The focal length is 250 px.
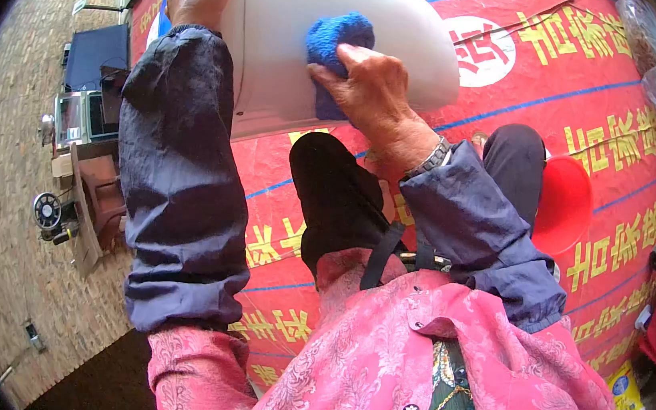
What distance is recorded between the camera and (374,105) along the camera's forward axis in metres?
0.216

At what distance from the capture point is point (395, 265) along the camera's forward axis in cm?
35.5

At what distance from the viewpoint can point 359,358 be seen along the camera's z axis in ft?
0.552

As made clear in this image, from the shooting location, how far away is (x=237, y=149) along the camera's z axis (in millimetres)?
1182

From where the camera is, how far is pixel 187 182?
17.1 cm

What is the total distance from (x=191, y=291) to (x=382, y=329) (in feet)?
0.532

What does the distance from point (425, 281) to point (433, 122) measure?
29.29 inches

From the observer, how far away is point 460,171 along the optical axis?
19.6cm

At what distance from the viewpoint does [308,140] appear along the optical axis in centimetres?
53.9

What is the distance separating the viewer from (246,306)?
4.535 feet

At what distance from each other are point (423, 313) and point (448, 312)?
1.18 inches

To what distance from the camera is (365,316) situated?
0.742 feet

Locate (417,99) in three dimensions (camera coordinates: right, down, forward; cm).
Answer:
(33.9, -40.2, 83.6)

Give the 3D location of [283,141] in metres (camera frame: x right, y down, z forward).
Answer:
(-0.194, -0.272, 1.034)

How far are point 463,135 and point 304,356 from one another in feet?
2.916

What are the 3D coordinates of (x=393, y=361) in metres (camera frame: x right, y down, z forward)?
(0.051, 0.123, 0.161)
